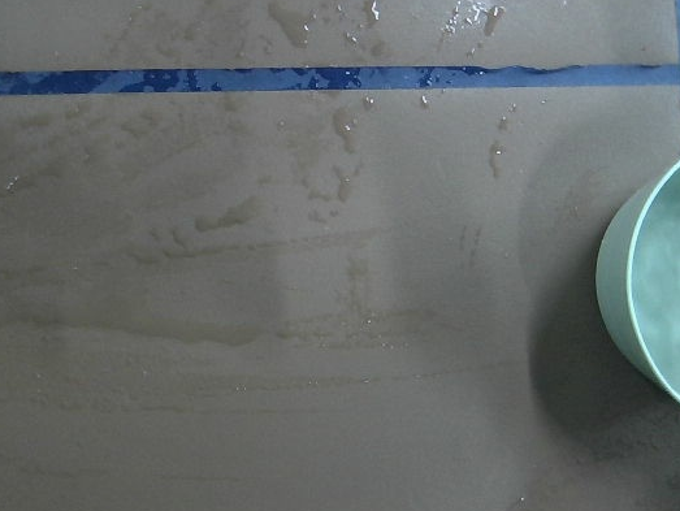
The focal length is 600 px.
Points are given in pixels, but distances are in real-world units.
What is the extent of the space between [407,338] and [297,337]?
4.9 centimetres

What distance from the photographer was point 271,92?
26.5 centimetres

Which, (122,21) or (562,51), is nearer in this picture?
(122,21)

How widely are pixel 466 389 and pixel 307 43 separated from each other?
169 millimetres

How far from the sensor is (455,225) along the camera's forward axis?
0.891ft

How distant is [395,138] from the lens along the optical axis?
10.62 inches

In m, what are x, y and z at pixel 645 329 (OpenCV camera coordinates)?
(0.136, 0.033, 0.275)

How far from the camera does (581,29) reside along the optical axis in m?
0.280

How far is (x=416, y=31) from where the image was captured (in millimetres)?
272

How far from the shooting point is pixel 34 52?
25.4 centimetres

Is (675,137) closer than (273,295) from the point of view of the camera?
No

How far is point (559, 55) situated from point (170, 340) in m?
0.216

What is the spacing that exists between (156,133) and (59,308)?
8.5 cm

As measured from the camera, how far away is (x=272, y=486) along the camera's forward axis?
10.24 inches

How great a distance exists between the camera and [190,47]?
261 mm

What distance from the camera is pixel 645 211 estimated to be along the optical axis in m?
0.234

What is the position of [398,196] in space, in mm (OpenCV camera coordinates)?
(26, -26, 269)

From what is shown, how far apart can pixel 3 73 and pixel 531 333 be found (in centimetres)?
25.7

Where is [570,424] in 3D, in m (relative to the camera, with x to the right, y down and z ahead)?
(0.102, 0.075, 0.275)

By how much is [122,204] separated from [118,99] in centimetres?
4.6

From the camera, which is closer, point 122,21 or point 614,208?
point 122,21
